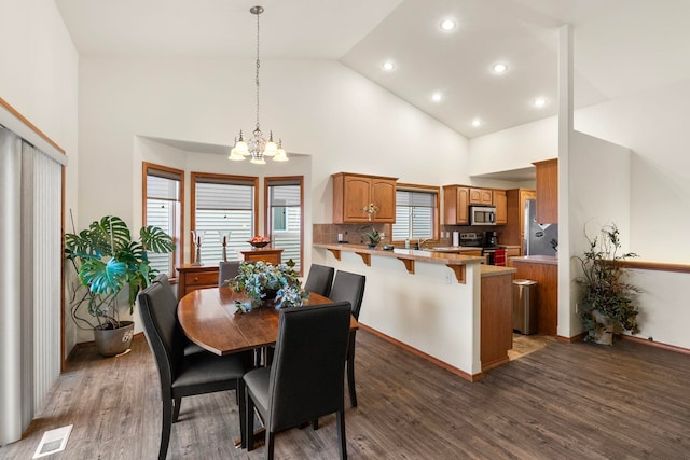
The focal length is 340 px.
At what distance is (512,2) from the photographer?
3.70 metres

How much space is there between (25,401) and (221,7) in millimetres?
3542

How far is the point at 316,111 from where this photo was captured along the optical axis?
5180 millimetres

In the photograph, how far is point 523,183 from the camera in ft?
25.3

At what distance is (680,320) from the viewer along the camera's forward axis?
12.2 ft

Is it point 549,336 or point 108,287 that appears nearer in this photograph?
point 108,287

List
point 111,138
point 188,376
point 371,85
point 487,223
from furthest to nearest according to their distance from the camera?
1. point 487,223
2. point 371,85
3. point 111,138
4. point 188,376

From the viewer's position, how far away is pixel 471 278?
2.95 meters

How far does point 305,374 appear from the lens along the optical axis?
5.63 feet

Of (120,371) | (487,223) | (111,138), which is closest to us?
(120,371)

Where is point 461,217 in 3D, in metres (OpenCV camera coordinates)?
(2.29, -0.25, 6.68)

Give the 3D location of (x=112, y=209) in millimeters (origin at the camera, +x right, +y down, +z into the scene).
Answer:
(-2618, -231, 3852)

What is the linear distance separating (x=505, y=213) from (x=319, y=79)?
4811mm

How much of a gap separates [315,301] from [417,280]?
1320 millimetres

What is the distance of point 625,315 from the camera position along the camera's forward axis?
382 centimetres

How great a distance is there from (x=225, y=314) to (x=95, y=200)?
8.30ft

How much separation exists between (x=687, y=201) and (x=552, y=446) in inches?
166

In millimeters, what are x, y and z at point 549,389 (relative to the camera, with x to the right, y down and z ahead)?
(1691, 1320, 2828)

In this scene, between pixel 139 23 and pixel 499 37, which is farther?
pixel 499 37

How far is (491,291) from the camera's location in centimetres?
319

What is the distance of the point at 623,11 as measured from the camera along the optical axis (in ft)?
11.4

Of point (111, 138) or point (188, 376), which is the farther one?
point (111, 138)

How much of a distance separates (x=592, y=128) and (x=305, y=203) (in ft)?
14.8
